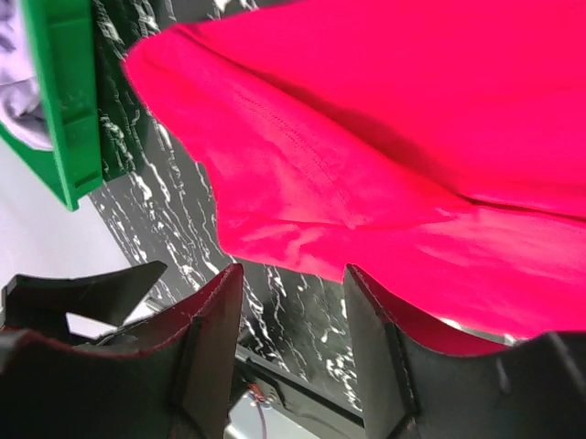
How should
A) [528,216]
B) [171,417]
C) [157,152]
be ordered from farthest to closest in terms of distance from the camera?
[157,152], [528,216], [171,417]

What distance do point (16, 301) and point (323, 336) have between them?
0.943ft

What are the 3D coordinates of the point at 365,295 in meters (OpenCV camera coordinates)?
(0.020, 0.021, 0.106)

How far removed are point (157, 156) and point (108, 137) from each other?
10.4 centimetres

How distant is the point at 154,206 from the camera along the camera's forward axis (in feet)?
1.594

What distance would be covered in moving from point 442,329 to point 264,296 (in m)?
0.368

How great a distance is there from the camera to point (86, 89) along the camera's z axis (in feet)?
1.259

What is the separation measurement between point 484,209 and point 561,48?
77 millimetres

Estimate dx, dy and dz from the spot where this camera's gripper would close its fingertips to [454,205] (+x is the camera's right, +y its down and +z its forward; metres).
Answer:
(0.087, -0.029, 0.044)

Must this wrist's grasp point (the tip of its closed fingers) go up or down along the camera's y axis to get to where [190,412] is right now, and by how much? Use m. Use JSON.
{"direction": "down", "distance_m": 0.021}

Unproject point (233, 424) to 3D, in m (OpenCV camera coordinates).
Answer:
(-0.168, 0.533, 0.940)

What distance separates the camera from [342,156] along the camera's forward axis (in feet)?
0.740

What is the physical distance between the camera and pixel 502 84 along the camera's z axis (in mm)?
159

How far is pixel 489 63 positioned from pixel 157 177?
0.376m

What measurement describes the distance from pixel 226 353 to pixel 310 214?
16.9cm

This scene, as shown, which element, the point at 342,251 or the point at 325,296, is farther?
the point at 325,296

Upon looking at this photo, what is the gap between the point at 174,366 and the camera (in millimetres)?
67

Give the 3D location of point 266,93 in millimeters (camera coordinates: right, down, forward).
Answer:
(-19, -84, 231)

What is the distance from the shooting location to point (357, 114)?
211 millimetres

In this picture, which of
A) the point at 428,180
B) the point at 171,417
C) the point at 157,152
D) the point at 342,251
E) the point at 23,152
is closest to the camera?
the point at 171,417

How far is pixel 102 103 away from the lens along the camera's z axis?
41.6 cm

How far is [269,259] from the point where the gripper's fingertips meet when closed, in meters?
0.188

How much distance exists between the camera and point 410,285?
0.817 ft

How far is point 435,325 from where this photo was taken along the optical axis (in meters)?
0.083

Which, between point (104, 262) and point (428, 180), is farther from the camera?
point (104, 262)

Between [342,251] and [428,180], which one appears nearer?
[428,180]

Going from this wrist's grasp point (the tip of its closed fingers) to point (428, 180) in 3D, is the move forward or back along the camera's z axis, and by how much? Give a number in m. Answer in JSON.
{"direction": "forward", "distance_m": 0.048}
